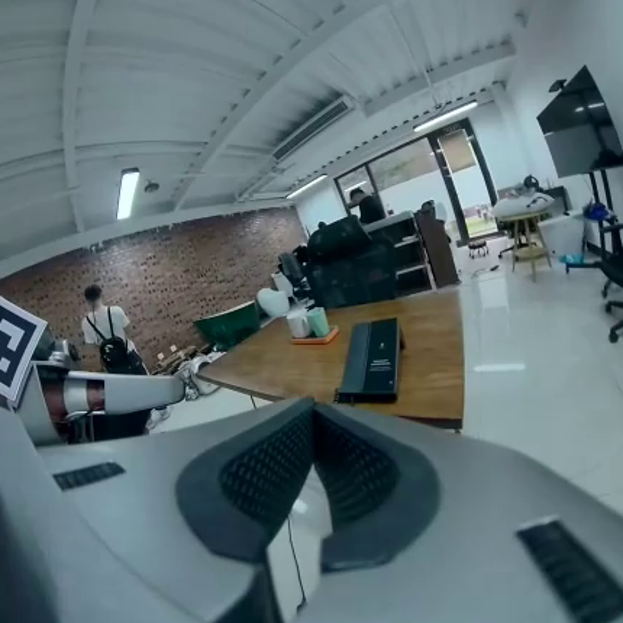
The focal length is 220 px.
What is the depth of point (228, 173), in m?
3.144
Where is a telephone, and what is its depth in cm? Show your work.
Position in the image: (371, 357)
Edges: (346, 360), (399, 360)
Size in the image = 399 - 346 = 53 px
Actual size ≈ 11.3 cm
Depth = focal length · actual size / size in the image = 220 · 11.3 / 53 = 46.9 cm
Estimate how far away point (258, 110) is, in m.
2.115
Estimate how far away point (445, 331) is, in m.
0.510
